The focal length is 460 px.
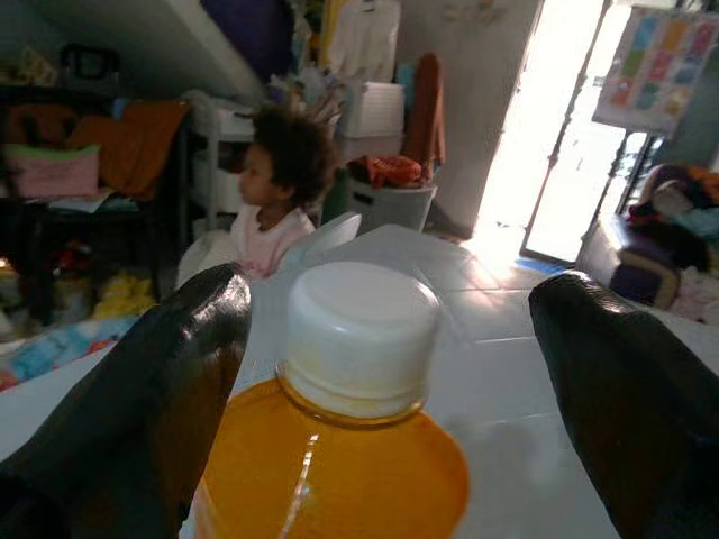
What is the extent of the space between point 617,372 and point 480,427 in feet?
1.02

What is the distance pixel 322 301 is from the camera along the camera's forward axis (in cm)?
8.5

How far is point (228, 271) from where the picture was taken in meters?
0.09

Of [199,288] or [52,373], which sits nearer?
[199,288]

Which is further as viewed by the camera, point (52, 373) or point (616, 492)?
point (52, 373)

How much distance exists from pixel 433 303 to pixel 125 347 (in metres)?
0.06

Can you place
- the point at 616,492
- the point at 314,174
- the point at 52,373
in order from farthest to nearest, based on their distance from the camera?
the point at 314,174 > the point at 52,373 > the point at 616,492

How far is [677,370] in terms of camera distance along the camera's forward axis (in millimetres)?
64

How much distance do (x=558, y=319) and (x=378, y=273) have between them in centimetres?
3.8

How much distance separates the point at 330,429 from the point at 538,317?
0.163 feet

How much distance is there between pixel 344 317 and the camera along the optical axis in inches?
3.19

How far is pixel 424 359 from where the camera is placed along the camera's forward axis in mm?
84

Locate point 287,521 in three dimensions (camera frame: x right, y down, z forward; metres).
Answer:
(-0.014, 0.050, 0.089)

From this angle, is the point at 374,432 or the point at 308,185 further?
the point at 308,185

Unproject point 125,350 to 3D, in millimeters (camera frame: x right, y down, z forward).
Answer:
(-34, 12, 65)

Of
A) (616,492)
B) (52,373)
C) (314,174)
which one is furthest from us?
(314,174)

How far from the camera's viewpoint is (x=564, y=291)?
0.298 ft

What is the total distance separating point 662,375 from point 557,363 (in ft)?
0.08

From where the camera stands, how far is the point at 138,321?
0.241ft

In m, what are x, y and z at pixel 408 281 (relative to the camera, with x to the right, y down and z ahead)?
(0.012, 0.004, 0.101)

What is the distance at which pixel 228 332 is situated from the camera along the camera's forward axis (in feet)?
0.27

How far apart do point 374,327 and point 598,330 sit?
3.8 cm

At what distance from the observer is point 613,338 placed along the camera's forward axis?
2.84 inches
